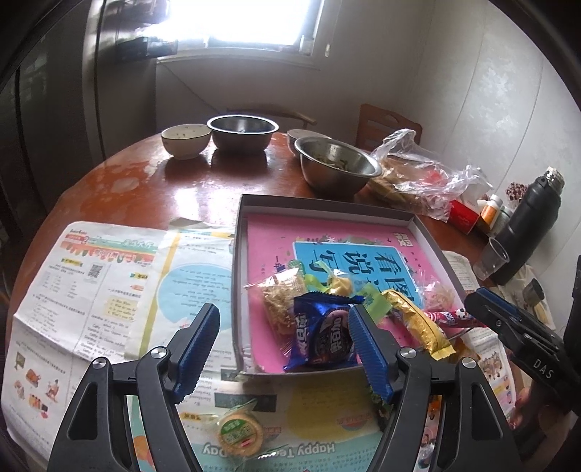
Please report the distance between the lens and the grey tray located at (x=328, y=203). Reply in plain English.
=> About 32.2 centimeters from the camera.
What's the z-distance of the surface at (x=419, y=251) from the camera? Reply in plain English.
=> That's 32.9 centimeters.
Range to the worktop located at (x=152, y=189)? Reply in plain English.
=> I'd say 33.4 centimeters.
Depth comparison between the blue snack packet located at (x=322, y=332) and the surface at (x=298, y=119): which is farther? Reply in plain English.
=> The surface at (x=298, y=119), it's more distant.
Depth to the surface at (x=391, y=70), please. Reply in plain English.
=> Maybe 93.5 centimeters.
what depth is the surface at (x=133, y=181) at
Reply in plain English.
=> Depth: 34.1 centimeters.
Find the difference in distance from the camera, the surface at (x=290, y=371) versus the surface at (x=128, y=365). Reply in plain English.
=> It's 10.4 centimeters deeper.
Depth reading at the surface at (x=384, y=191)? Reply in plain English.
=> The camera is 42.1 centimeters from the surface at (x=384, y=191).
